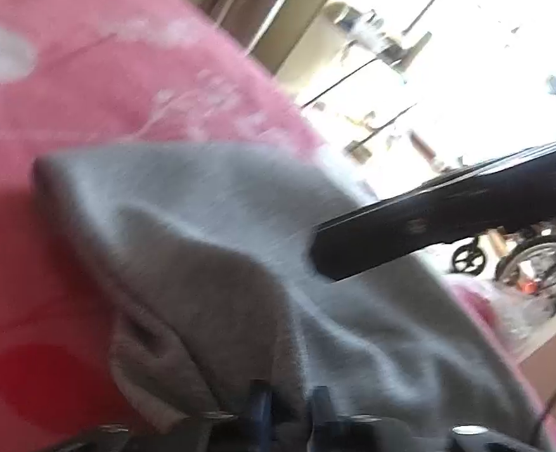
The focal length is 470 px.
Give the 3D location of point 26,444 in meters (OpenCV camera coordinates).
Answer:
(-0.093, 0.076, 0.142)

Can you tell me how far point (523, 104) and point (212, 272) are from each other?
2895 mm

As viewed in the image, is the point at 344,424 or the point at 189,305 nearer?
the point at 344,424

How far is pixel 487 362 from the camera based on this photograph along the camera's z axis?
27.1cm

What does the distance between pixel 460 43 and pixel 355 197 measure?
8.507ft

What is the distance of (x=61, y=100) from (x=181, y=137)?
98 millimetres

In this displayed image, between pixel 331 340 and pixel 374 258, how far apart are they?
69 mm

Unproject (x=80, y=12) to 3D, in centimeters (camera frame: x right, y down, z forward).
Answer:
(-20.8, -23.1, 43.9)

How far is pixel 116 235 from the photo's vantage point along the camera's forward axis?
0.20 metres

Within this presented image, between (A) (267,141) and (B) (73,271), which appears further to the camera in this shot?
(A) (267,141)

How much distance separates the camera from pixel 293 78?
214.0 cm

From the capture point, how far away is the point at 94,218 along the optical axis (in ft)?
0.67

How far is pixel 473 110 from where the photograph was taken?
2.69 meters

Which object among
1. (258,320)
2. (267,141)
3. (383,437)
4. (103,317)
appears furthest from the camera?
(267,141)

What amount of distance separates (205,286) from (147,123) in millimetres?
215

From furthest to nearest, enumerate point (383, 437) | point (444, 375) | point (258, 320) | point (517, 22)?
point (517, 22) > point (444, 375) > point (258, 320) > point (383, 437)

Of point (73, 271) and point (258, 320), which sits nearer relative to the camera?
point (258, 320)

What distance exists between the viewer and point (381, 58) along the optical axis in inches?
74.73

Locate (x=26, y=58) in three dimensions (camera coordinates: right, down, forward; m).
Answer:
(-0.199, -0.139, 0.325)

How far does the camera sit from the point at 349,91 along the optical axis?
2.35 m

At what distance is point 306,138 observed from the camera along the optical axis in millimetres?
489

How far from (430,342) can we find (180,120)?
0.25 meters

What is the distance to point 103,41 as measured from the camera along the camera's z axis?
41.1 centimetres
